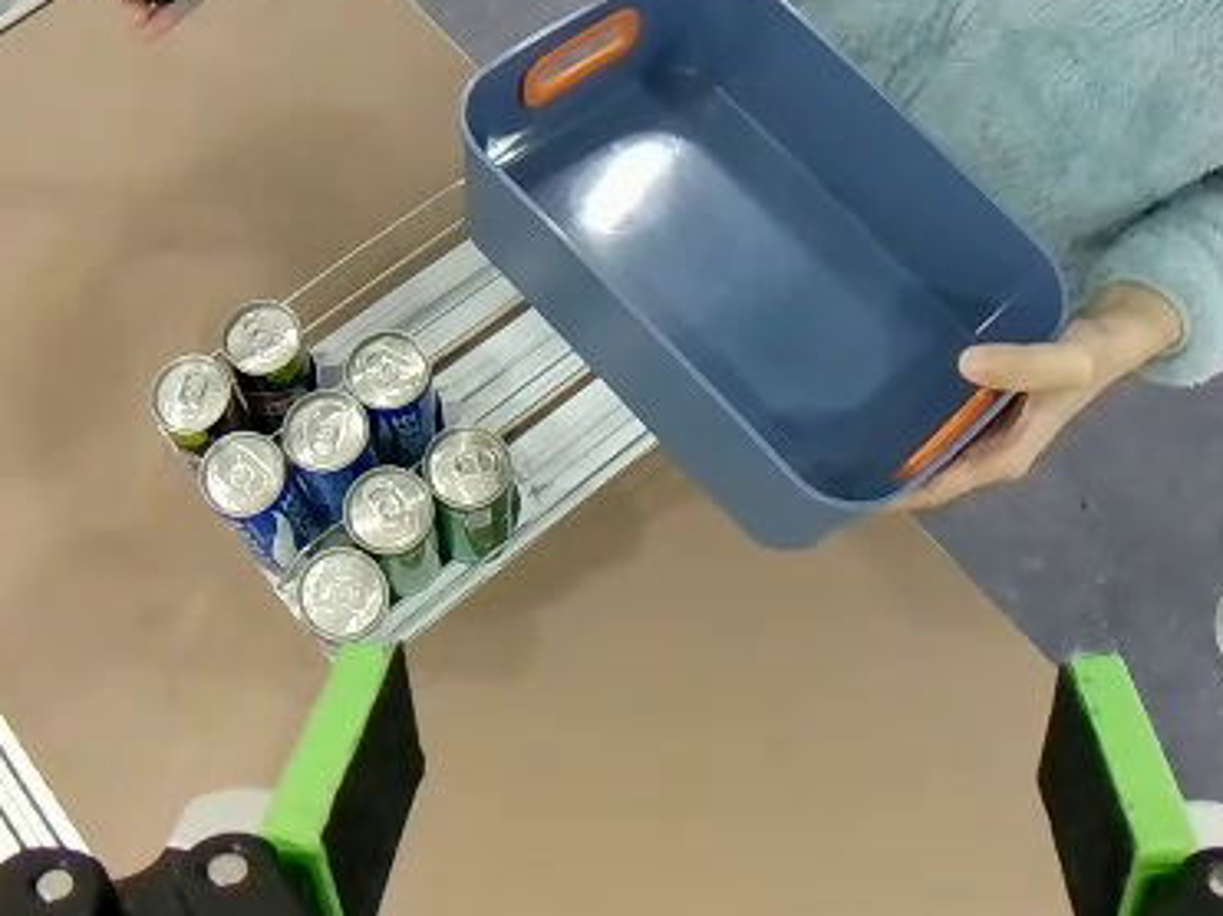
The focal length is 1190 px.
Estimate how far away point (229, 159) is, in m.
0.89
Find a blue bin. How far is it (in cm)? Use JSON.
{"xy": [773, 268], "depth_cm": 65.8}
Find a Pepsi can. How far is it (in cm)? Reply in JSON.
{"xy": [245, 482], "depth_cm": 64.4}
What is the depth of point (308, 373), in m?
0.74
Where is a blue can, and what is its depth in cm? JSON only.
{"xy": [328, 426], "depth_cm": 66.6}
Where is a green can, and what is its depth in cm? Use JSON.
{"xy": [473, 486], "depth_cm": 66.7}
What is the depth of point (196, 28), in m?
0.94
